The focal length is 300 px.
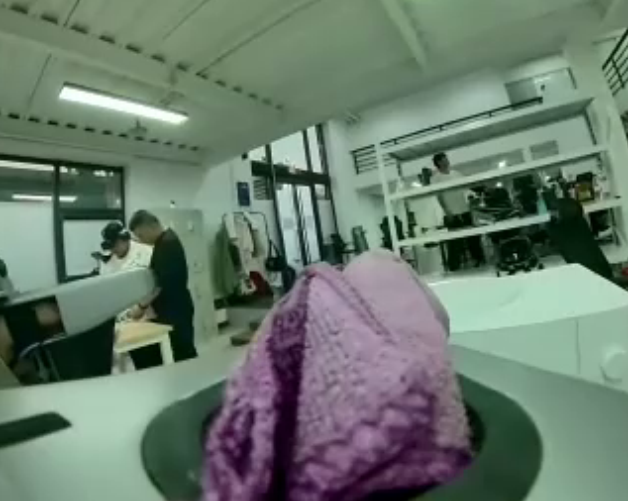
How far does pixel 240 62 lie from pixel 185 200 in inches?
106.18

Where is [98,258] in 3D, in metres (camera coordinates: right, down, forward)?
(-1.866, 0.133, 2.359)

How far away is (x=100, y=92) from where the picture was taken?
1.983 meters

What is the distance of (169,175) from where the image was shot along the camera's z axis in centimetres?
434.2

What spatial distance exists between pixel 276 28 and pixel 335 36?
55.7 centimetres

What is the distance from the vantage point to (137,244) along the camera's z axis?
2386 mm

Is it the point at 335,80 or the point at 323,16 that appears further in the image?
the point at 335,80

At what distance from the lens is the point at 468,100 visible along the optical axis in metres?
6.074

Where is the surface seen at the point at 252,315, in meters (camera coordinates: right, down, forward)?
(-0.921, 0.992, 4.554)

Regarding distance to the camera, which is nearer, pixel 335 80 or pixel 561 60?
pixel 335 80

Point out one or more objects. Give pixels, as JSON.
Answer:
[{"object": "microwave", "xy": [545, 317]}]

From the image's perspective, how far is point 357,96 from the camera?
3094 mm

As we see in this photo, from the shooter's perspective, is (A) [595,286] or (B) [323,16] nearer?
(A) [595,286]

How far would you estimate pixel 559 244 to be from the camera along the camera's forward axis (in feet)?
4.666

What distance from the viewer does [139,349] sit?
2423mm

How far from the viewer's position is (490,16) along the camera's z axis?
1914mm

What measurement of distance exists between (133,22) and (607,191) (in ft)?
12.644

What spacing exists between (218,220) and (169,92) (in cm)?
257.3
